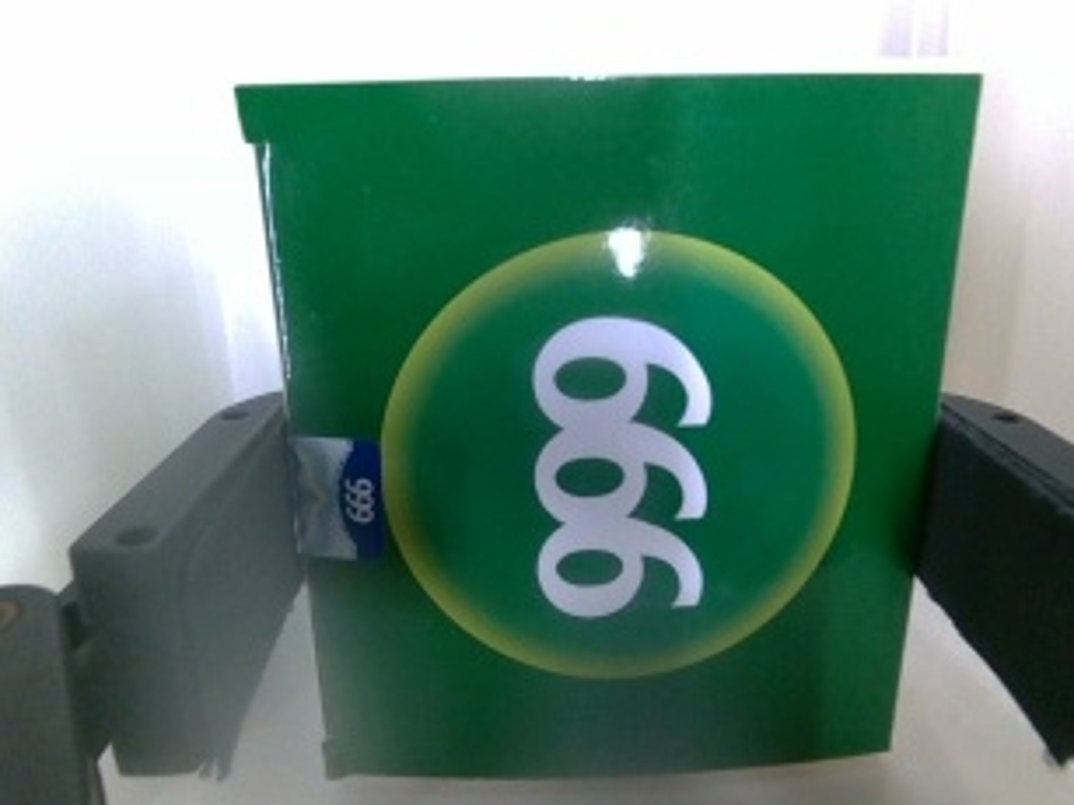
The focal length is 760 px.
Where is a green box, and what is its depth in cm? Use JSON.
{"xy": [613, 271], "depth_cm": 7.8}
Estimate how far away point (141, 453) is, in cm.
18.4
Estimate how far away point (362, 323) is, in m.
0.080
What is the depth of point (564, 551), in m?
0.086
